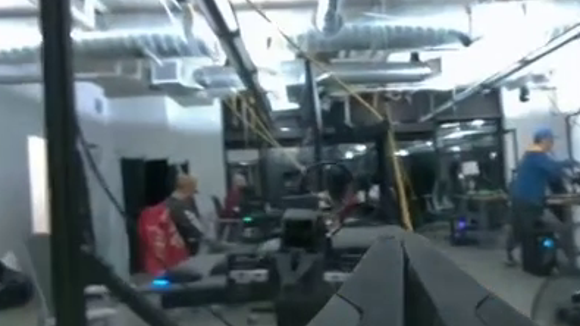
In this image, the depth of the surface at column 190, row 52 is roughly 520.0 centimeters.
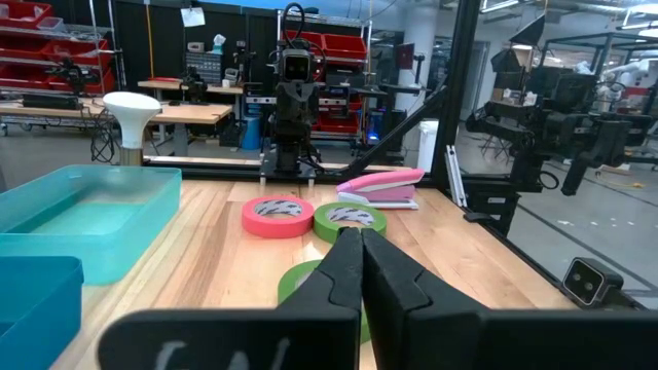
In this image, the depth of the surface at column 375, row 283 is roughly 8.1 centimeters.
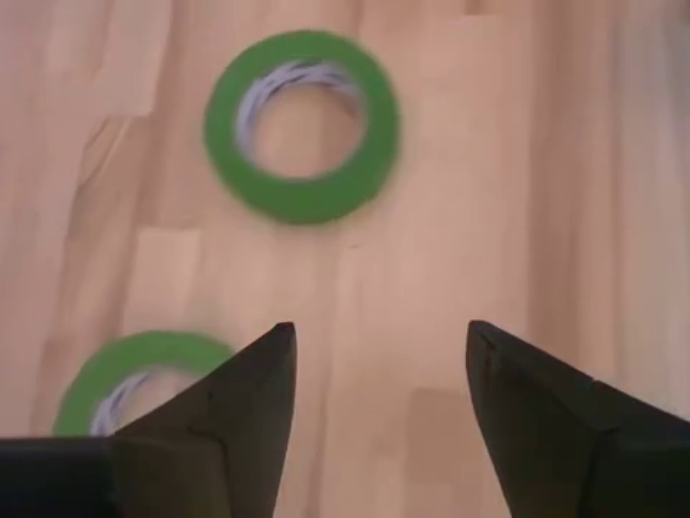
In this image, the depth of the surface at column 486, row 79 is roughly 30.0 centimeters.
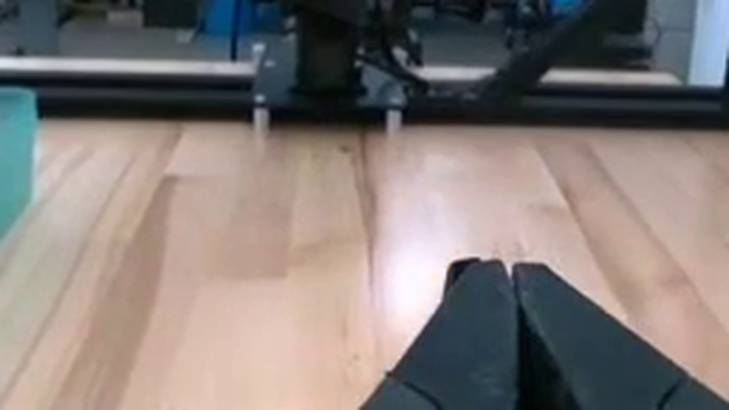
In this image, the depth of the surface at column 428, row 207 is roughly 60.2 centimeters.
